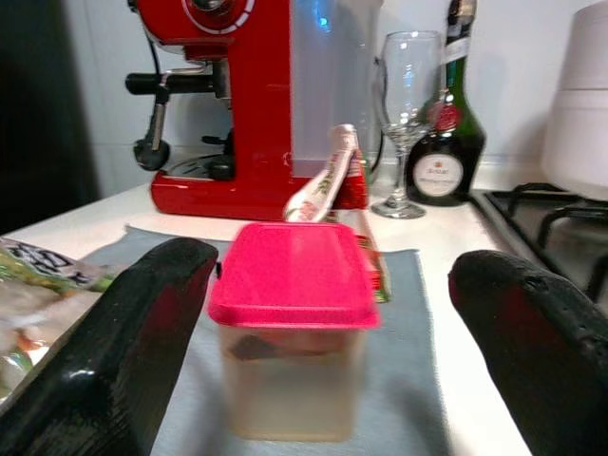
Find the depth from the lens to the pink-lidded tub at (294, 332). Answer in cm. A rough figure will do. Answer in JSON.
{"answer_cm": 13}

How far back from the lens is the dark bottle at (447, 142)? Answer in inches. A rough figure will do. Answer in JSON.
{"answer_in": 18}

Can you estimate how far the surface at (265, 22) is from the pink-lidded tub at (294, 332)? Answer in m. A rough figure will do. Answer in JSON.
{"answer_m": 0.33}

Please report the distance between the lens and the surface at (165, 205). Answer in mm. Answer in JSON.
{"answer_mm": 451}

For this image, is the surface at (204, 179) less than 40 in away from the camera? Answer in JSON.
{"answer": true}

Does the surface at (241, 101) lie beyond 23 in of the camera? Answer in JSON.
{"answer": false}

